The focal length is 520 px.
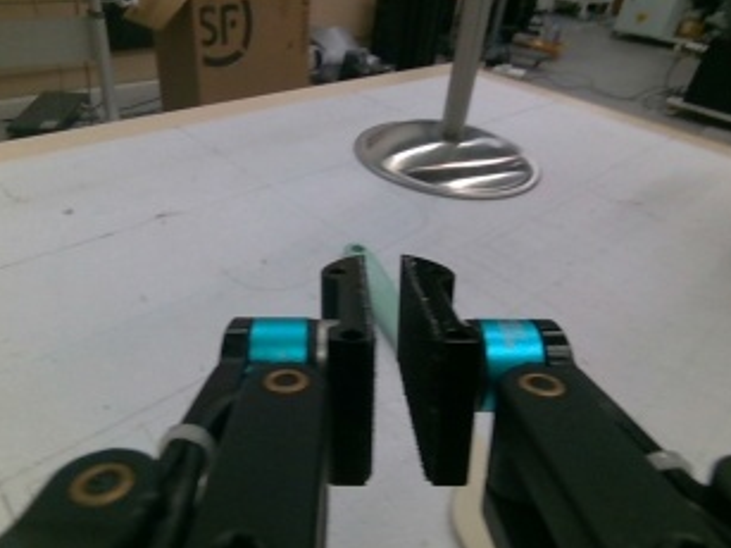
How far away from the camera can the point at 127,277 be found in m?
0.255

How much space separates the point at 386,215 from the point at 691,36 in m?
5.566

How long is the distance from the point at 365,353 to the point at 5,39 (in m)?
2.057

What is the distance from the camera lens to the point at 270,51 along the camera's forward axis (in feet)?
6.226

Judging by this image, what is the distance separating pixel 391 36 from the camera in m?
3.133

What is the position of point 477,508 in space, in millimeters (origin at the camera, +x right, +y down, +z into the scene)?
(38, 80, 178)

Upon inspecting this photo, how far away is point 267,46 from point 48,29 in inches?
28.75

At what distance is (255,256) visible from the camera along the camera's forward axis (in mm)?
285

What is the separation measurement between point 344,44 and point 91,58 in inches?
46.77

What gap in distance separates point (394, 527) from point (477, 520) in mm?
29

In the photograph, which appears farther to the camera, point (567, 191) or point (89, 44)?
point (89, 44)

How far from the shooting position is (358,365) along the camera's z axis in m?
0.077

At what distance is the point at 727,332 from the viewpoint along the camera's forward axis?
278 millimetres

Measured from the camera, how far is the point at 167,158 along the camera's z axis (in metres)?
0.374

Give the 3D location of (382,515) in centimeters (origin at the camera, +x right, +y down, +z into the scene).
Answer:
(0.5, 8.0, 17.1)

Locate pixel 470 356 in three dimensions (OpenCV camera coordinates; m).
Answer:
(0.015, 0.012, 0.077)

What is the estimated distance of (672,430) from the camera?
21.8cm

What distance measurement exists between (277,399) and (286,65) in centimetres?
211.5

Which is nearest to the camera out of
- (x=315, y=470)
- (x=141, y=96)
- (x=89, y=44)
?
(x=315, y=470)

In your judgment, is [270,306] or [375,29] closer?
[270,306]

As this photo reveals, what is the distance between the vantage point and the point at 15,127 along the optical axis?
71.01 inches

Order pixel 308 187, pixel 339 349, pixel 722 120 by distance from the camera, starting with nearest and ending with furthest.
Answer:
pixel 339 349 < pixel 308 187 < pixel 722 120

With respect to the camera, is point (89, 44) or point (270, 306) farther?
point (89, 44)
